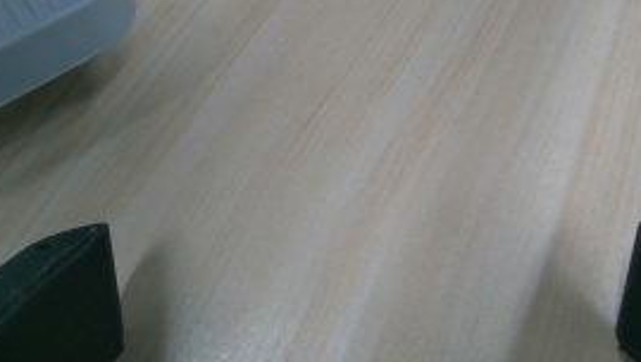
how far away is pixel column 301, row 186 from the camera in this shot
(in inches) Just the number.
4.4

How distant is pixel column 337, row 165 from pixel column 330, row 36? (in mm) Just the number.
38

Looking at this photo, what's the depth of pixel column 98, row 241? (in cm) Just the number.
7.7

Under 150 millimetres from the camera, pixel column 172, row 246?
Yep.

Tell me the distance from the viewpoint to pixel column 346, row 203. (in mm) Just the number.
110

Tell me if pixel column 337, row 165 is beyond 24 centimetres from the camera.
Nope.

